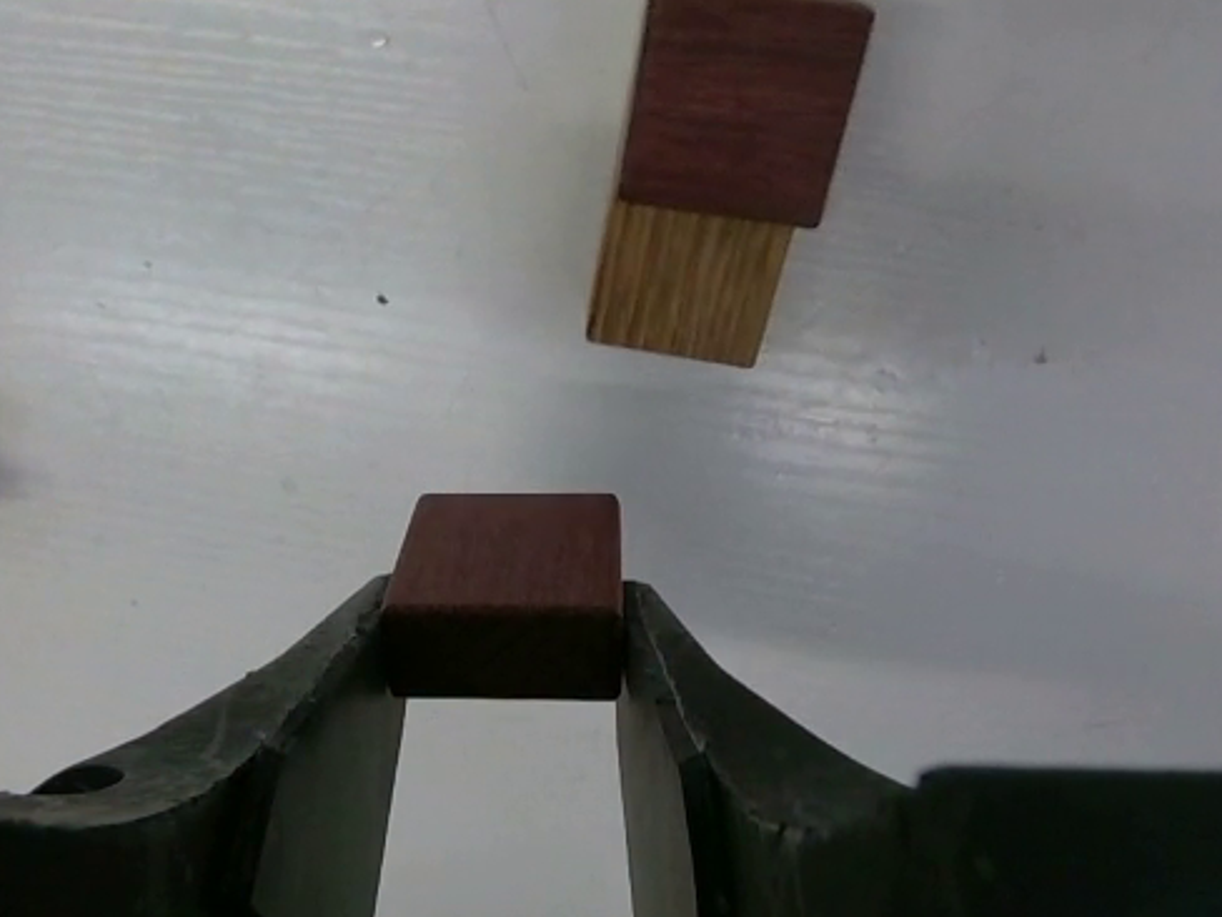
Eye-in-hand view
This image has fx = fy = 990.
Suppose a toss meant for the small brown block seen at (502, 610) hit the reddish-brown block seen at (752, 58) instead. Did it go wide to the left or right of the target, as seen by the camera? Right.
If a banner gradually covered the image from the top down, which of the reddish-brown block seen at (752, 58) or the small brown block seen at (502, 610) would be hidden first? The reddish-brown block.
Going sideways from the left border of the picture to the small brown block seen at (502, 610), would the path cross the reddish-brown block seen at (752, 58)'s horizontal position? No.
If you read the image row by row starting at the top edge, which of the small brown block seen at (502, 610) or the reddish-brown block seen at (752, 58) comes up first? The reddish-brown block.
